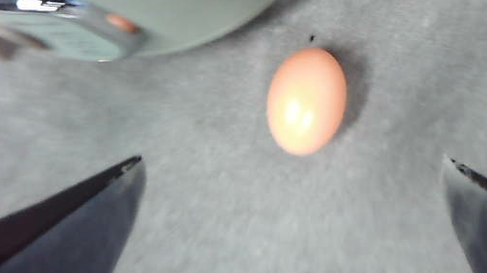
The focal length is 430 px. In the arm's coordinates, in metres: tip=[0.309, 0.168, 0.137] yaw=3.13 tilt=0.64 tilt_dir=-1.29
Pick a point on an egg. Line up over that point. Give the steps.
Egg: pixel (307, 95)
Spot straight below the gripper: (344, 178)
Offset right in the picture ≈ -0.014 m
Offset up in the picture ≈ 0.041 m
Picture right, in the arm's axes = (cos(yaw), sin(yaw)) = (cos(3.13), sin(3.13)) = (-1.000, 0.012)
Picture up, in the arm's axes = (-sin(yaw), cos(yaw)) = (-0.012, -1.000)
Move = offset right * picture right + offset up * picture up = -0.014 * (-1.000, 0.012) + 0.041 * (-0.012, -1.000) = (0.014, -0.041) m
Goal = tip + move = (0.309, 0.168) + (0.014, -0.041) = (0.323, 0.127) m
Length of the move = sqrt(0.014^2 + (-0.041)^2) = 0.043 m
Lined up already (within 0.02 m)? 0.043 >= 0.02, so no
